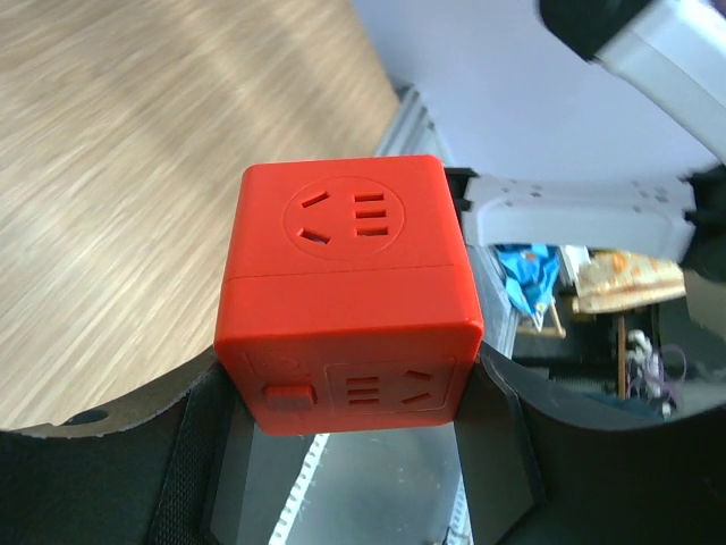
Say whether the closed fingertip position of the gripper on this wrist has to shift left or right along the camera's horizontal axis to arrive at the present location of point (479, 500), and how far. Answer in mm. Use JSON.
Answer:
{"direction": "right", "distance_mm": 29}

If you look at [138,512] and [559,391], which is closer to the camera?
[138,512]

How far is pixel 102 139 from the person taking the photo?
12.36 inches

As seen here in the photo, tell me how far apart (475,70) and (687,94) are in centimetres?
41.9

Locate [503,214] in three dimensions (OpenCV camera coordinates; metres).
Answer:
(0.133, -0.058, 0.426)

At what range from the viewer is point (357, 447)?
20.35 inches

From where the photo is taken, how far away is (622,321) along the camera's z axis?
3.21 metres

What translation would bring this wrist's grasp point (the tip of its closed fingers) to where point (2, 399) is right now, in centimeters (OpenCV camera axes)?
(-20.6, 5.4, 10.6)

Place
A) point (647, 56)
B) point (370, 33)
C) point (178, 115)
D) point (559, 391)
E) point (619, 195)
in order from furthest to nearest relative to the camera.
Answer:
point (370, 33)
point (619, 195)
point (178, 115)
point (647, 56)
point (559, 391)

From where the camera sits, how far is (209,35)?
39.8 centimetres

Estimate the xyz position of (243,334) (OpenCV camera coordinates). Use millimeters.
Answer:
(-25, 12, 93)

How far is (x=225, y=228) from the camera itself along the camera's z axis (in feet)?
1.30

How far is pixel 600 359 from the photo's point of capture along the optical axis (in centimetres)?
293.9

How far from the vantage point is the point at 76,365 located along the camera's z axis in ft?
0.94

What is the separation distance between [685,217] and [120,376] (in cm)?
46.1

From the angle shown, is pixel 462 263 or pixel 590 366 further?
pixel 590 366

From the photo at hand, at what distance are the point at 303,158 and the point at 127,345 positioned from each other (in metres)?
0.27

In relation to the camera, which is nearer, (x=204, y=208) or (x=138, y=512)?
(x=138, y=512)

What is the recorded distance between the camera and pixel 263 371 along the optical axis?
4.01 inches

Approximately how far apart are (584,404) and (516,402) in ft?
0.04

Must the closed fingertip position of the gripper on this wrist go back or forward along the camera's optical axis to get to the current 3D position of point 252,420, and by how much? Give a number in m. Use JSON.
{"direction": "back", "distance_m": 0.027}

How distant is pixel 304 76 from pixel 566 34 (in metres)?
0.30

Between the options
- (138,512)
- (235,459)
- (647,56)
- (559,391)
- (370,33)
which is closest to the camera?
(138,512)

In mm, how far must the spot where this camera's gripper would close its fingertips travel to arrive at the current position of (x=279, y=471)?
323

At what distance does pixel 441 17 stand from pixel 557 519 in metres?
0.69

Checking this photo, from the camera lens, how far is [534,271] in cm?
101.4

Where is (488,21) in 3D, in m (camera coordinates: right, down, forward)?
(0.171, -0.350, 0.608)
